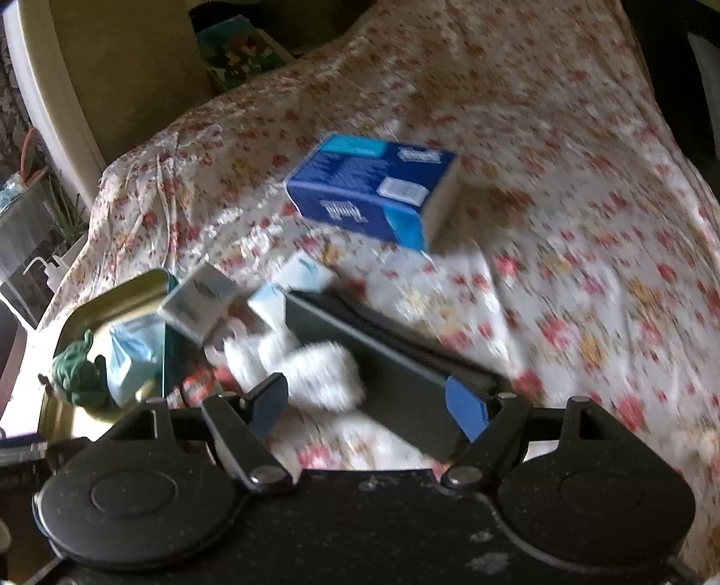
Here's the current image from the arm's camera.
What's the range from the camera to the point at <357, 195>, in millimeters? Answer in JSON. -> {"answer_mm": 292}
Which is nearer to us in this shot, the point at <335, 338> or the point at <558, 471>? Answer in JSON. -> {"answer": "point at <558, 471>"}
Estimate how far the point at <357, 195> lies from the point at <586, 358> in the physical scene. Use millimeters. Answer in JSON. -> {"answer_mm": 235}
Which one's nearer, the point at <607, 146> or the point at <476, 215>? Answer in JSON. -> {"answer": "point at <476, 215>"}
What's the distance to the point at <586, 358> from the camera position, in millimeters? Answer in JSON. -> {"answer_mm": 211}
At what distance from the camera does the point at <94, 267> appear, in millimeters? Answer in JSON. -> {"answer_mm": 392}
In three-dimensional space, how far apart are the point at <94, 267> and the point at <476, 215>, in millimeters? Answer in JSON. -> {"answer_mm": 540}
